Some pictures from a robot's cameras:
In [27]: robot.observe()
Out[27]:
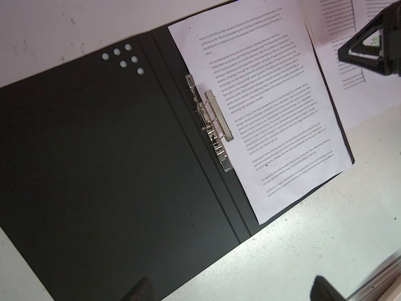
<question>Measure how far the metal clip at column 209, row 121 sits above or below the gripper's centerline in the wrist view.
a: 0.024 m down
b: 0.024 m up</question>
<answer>b: 0.024 m up</answer>
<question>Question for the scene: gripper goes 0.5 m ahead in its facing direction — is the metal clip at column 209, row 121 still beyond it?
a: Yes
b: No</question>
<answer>b: No</answer>
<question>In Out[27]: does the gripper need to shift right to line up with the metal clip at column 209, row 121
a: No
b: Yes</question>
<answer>a: No</answer>
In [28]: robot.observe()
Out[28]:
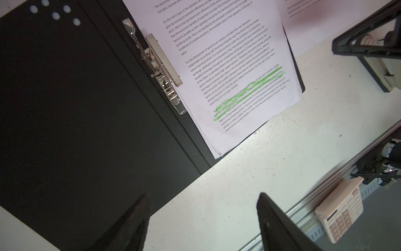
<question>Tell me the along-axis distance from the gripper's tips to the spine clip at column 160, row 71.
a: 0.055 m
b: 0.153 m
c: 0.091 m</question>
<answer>b: 0.153 m</answer>
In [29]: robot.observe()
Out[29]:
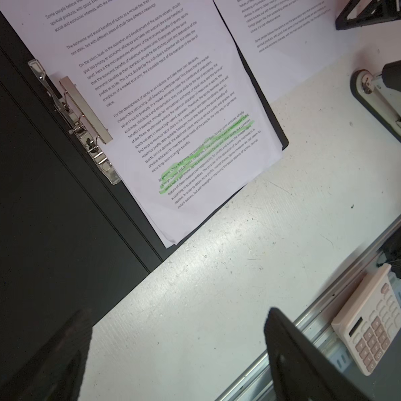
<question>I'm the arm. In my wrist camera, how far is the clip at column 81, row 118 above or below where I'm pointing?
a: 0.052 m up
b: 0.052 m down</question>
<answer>a: 0.052 m up</answer>
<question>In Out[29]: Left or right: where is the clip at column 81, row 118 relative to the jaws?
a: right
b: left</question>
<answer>b: left</answer>
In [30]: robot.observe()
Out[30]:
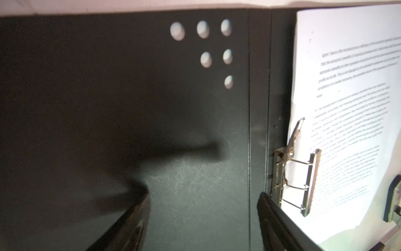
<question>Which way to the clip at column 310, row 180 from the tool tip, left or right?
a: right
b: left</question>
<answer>a: right</answer>
